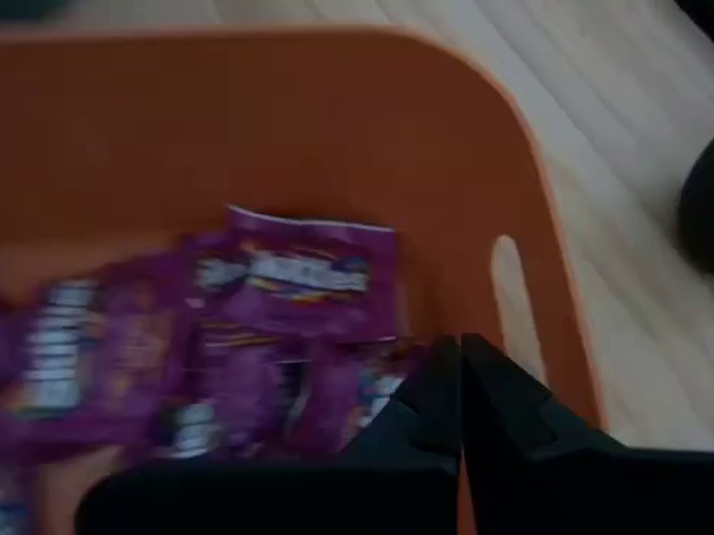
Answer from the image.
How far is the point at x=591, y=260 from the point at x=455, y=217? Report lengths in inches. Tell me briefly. My estimate is 4.7 in.
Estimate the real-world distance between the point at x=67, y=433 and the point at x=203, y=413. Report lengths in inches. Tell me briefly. roughly 1.9 in
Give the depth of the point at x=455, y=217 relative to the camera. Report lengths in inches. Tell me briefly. 7.1 in.
